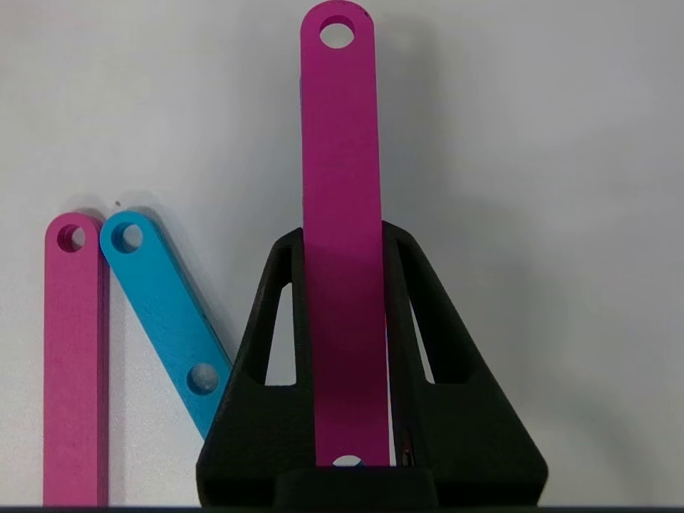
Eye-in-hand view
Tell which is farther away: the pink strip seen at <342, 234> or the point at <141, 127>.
the point at <141, 127>
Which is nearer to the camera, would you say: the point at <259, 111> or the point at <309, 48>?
the point at <309, 48>
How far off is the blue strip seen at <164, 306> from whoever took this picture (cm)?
14.0 cm
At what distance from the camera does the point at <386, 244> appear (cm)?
12.4 cm
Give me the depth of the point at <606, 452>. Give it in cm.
15.0 cm
